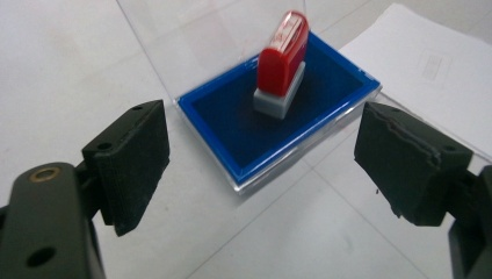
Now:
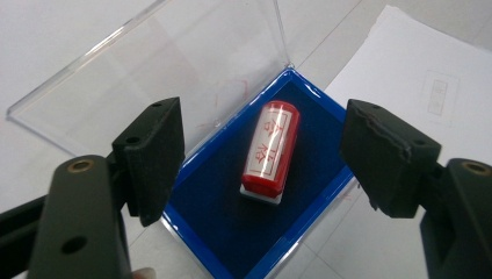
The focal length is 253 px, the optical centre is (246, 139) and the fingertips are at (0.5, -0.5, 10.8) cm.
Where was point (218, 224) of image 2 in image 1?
[230, 126]
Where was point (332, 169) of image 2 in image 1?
[332, 99]
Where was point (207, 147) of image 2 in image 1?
[229, 74]
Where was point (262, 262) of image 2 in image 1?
[264, 156]
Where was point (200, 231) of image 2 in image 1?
[214, 129]
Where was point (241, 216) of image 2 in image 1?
[250, 123]
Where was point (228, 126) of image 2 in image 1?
[249, 61]
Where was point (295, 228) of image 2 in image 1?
[293, 136]
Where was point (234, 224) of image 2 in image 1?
[244, 128]
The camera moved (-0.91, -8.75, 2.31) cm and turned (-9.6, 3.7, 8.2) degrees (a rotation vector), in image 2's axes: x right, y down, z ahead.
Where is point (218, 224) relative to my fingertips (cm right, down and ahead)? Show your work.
Same point in image 1: (230, 126)
Lens distortion: small
Without the rotation = (230, 126) rotated by (9.6, -3.7, -8.2) degrees = (208, 86)
Disparity in y = 86 - 224 = -138 px
Pixels from centre = 86 - 139 = -53 px
Depth = (focal length * move down - pixels from centre * move ahead) / disparity = (253 * (-8.75) - (-53) * 2.31) / (-138) = (-2213.75 - (-122.43)) / (-138) = -2091.32 / (-138) = 15.2 cm
Right of the camera = (x - centre x) * depth / focal length = (218 - 246) * 15.2 / 253 = -1.7 cm
Down from the camera = (y - centre y) * depth / focal length = (224 - 139) * 15.2 / 253 = 5.1 cm
From the fingertips = (right, down, depth) - fingertips = (-1.7, 5.1, 15.2) - (0.5, -0.5, 10.8) = (-2.2, 5.6, 4.4) cm
Is that point where the fingertips would close? no
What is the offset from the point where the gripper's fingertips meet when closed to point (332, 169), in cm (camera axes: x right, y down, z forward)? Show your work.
Same point in image 1: (332, 99)
Lens distortion: small
Without the rotation = (332, 99) rotated by (9.6, -3.7, -8.2) degrees = (308, 44)
Disparity in y = 44 - 169 = -125 px
Pixels from centre = 44 - 139 = -95 px
Depth = (focal length * move down - pixels from centre * move ahead) / disparity = (253 * (-8.75) - (-95) * 2.31) / (-125) = (-2213.75 - (-219.45)) / (-125) = -1994.3 / (-125) = 16.0 cm
Right of the camera = (x - centre x) * depth / focal length = (332 - 246) * 16.0 / 253 = 5.4 cm
Down from the camera = (y - centre y) * depth / focal length = (169 - 139) * 16.0 / 253 = 1.9 cm
From the fingertips = (right, down, depth) - fingertips = (5.4, 1.9, 16.0) - (0.5, -0.5, 10.8) = (4.9, 2.4, 5.2) cm
Is that point where the fingertips would close? no
